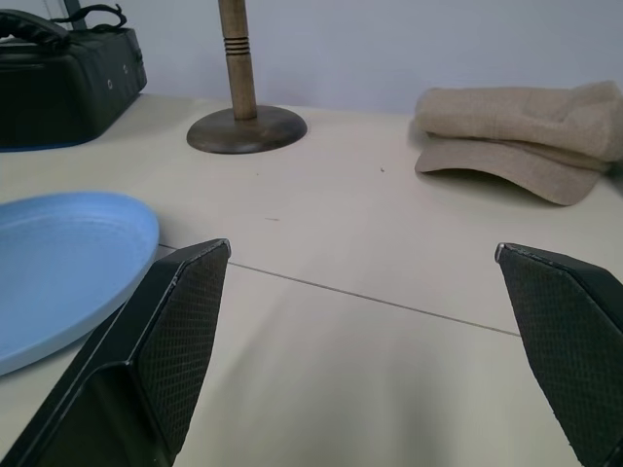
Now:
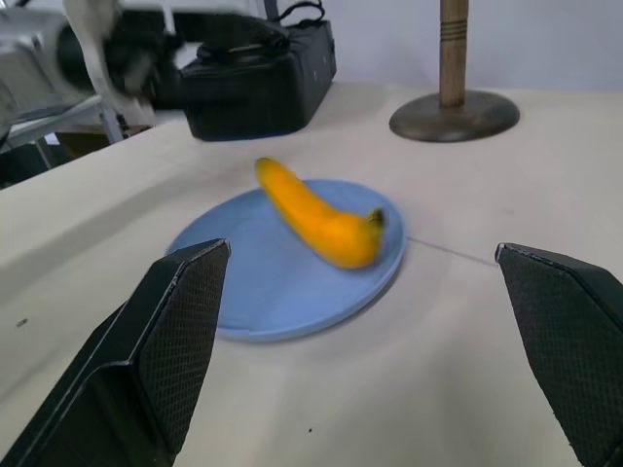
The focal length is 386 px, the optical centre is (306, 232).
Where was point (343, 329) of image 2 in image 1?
hidden
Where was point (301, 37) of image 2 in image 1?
[90, 41]
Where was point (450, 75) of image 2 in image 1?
[240, 90]
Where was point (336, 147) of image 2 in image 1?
[127, 159]
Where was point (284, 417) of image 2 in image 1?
out of view
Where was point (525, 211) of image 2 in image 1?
[294, 214]
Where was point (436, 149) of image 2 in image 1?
[227, 160]
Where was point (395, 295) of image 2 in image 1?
hidden
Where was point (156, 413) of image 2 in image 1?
on the gripper
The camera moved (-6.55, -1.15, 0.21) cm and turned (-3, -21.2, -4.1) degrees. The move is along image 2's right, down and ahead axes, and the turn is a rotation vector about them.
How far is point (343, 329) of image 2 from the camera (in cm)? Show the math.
Same point in image 1: hidden, so can't triangulate
Depth ≈ 24.4 cm
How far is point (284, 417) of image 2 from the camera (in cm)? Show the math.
Same point in image 1: out of view, so can't triangulate
Depth ≈ 20.3 cm
